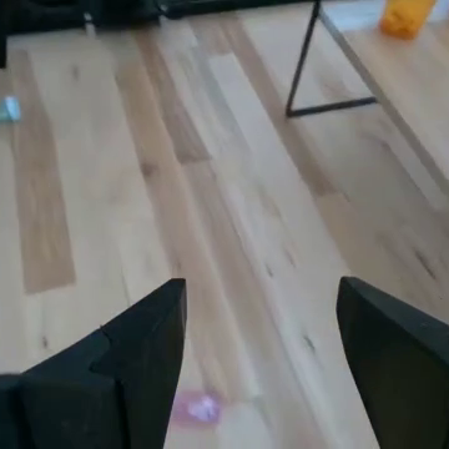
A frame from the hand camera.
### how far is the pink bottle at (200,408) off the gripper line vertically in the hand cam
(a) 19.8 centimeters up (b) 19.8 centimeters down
b

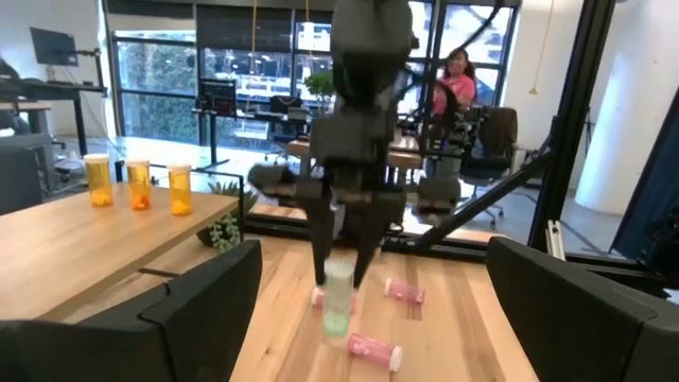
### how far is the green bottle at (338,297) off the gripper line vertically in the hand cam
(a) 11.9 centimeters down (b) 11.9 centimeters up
a

